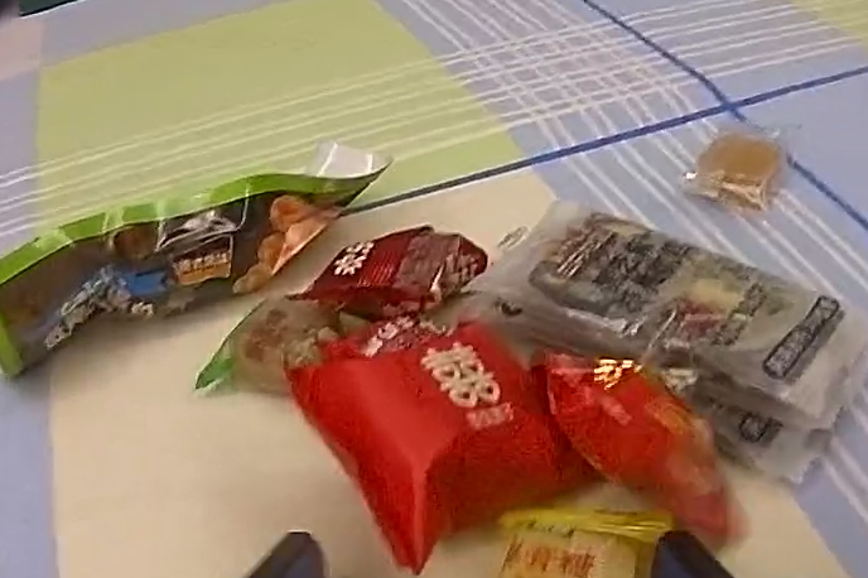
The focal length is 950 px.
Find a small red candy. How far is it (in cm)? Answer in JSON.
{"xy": [635, 436], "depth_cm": 16.4}
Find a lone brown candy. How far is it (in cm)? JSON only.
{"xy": [742, 164], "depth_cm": 25.9}
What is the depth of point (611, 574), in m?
0.155
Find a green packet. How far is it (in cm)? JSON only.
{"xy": [162, 271], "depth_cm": 22.2}
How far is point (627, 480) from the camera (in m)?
0.165
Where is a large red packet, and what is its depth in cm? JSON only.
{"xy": [439, 436], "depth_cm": 16.1}
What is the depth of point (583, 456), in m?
0.174
